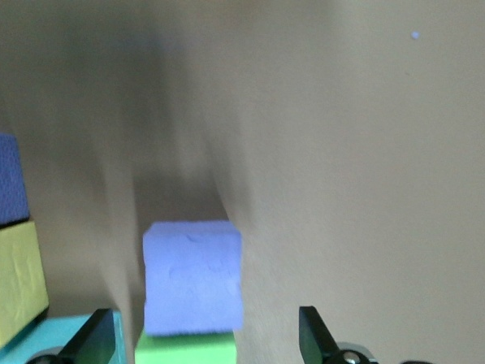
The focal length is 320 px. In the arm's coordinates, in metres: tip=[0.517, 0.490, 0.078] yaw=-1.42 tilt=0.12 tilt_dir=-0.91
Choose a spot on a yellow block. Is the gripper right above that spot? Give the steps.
Yellow block: at (6, 292)
Going straight down, the gripper lands at: (205, 303)
Offset right in the picture: about -0.119 m
Offset up in the picture: about 0.002 m
Picture right, in the arm's axes = (cos(yaw), sin(yaw)) = (cos(-1.42), sin(-1.42)) = (0.150, -0.989)
Picture up, in the arm's axes = (-sin(yaw), cos(yaw)) = (0.989, 0.150)
Move = offset right * picture right + offset up * picture up = -0.119 * (0.150, -0.989) + 0.002 * (0.989, 0.150) = (-0.016, 0.118) m
Goal = tip + move = (0.517, 0.490) + (-0.016, 0.118) = (0.501, 0.608) m
Length of the move = sqrt((-0.016)^2 + 0.118^2) = 0.119 m
Lined up (within 0.02 m)? 0.119 >= 0.02, so no
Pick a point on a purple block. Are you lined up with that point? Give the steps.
Purple block: at (192, 257)
Going straight down, the gripper lands at: (205, 303)
Offset right in the picture: about -0.007 m
Offset up in the picture: about 0.026 m
Picture right, in the arm's axes = (cos(yaw), sin(yaw)) = (cos(-1.42), sin(-1.42)) = (0.150, -0.989)
Picture up, in the arm's axes = (-sin(yaw), cos(yaw)) = (0.989, 0.150)
Move = offset right * picture right + offset up * picture up = -0.007 * (0.150, -0.989) + 0.026 * (0.989, 0.150) = (0.025, 0.011) m
Goal = tip + move = (0.517, 0.490) + (0.025, 0.011) = (0.542, 0.501) m
Length of the move = sqrt(0.025^2 + 0.011^2) = 0.027 m
Lined up (within 0.02 m)? 0.027 >= 0.02, so no
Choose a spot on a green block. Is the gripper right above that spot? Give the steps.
Green block: at (196, 361)
Going straight down, the gripper lands at: (205, 303)
Offset right in the picture: about -0.006 m
Offset up in the picture: about -0.037 m
Picture right, in the arm's axes = (cos(yaw), sin(yaw)) = (cos(-1.42), sin(-1.42)) = (0.150, -0.989)
Picture up, in the arm's axes = (-sin(yaw), cos(yaw)) = (0.989, 0.150)
Move = offset right * picture right + offset up * picture up = -0.006 * (0.150, -0.989) + (-0.037) * (0.989, 0.150) = (-0.037, 0.000) m
Goal = tip + move = (0.517, 0.490) + (-0.037, 0.000) = (0.480, 0.490) m
Length of the move = sqrt((-0.037)^2 + 0.000^2) = 0.037 m
Lined up (within 0.02 m)? 0.037 >= 0.02, so no
